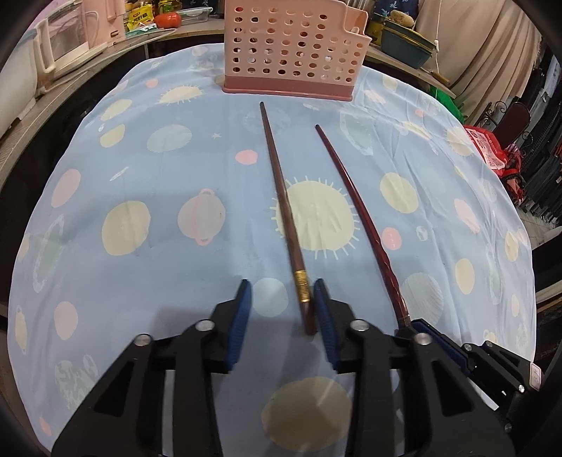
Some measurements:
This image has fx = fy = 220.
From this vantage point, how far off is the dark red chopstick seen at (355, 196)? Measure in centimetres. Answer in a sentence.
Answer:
Along the camera's viewing axis, the dark red chopstick seen at (355, 196) is 17.0 cm out.
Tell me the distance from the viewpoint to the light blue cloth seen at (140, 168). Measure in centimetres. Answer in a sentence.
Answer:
The scene depth at the light blue cloth seen at (140, 168) is 15.8 cm.
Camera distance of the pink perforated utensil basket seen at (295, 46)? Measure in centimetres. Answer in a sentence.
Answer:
The distance between the camera and the pink perforated utensil basket seen at (295, 46) comes out to 18.8 cm.
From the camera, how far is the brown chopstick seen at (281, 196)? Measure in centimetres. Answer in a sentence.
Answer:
The picture puts the brown chopstick seen at (281, 196) at a depth of 16.2 cm.
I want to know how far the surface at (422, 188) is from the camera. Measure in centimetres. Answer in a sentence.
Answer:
The z-distance from the camera to the surface at (422, 188) is 19.3 cm.
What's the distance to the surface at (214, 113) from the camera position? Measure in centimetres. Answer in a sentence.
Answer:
The estimated depth of the surface at (214, 113) from the camera is 20.9 cm.
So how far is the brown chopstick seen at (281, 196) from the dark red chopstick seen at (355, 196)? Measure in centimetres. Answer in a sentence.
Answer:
The distance from the brown chopstick seen at (281, 196) to the dark red chopstick seen at (355, 196) is 6.2 cm.
